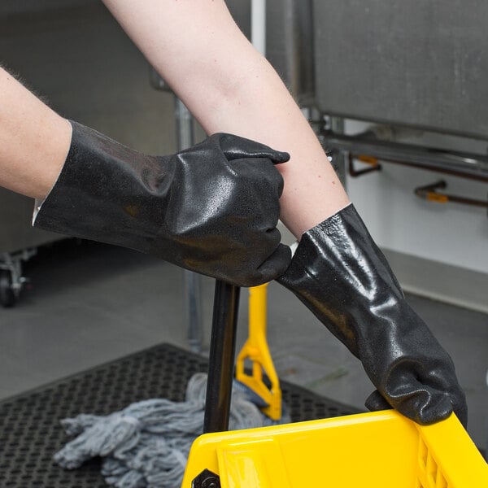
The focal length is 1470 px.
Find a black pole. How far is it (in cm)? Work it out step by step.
Location: (221, 358)
Endpoints: (215, 431), (226, 283)
Span in the image = √((226 - 215)² + (431 - 283)²) = 148 px
Physical span ≈ 16.6 cm
Distance from the camera = focal length × physical span / span in the image = 1470 × 16.6 / 148 = 164.9 cm
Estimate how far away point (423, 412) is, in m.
1.548
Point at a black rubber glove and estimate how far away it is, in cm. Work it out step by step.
Location: (176, 205)
Endpoints: (56, 183), (276, 222)
Span in the image = √((276 - 56)² + (222 - 183)²) = 223 px
Physical span ≈ 22.8 cm
Distance from the camera = focal length × physical span / span in the image = 1470 × 22.8 / 223 = 150.3 cm
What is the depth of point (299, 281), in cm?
161.1
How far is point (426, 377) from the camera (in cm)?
158.8
